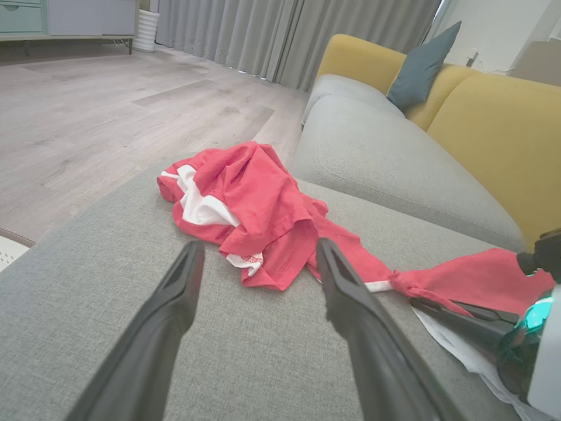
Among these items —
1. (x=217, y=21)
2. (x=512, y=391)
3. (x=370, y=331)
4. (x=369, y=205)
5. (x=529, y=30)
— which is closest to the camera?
(x=370, y=331)

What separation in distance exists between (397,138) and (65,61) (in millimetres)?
2239

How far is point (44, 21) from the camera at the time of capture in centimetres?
163.4

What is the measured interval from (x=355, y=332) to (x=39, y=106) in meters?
1.71

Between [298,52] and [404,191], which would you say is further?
[298,52]

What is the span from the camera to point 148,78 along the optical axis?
2.12 metres

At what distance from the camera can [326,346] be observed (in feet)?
0.72

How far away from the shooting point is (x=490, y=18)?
6.444 ft

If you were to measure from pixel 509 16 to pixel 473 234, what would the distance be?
187.4cm

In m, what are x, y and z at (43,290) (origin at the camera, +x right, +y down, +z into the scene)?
(-0.181, 0.061, 0.198)

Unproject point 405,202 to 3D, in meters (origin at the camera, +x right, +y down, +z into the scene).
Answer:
(0.276, -0.018, 0.651)

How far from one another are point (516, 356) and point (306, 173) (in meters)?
0.55

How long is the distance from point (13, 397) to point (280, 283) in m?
0.20

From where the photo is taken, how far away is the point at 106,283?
215mm

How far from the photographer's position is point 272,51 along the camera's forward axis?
11.160ft

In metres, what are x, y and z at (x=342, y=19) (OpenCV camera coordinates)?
(0.677, -2.092, 3.215)

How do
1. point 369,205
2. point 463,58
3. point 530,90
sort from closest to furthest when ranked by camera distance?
point 369,205 < point 530,90 < point 463,58

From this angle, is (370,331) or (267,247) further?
(267,247)

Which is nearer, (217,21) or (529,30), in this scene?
(529,30)

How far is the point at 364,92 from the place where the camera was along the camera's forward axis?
6.233 ft

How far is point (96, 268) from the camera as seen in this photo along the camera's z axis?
22.4 centimetres

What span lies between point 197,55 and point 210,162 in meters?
3.92

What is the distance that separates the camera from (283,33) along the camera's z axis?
3.29m
